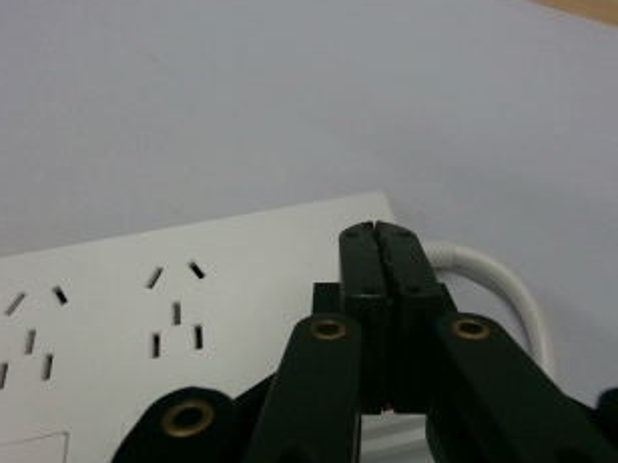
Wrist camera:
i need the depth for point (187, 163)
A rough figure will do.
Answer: 0.20 metres
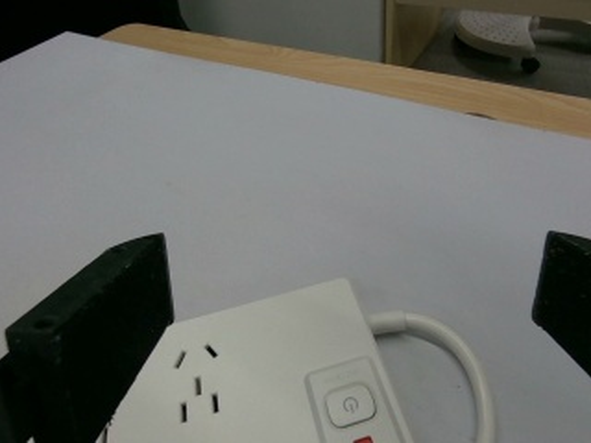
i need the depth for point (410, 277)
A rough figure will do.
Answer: 0.22 metres
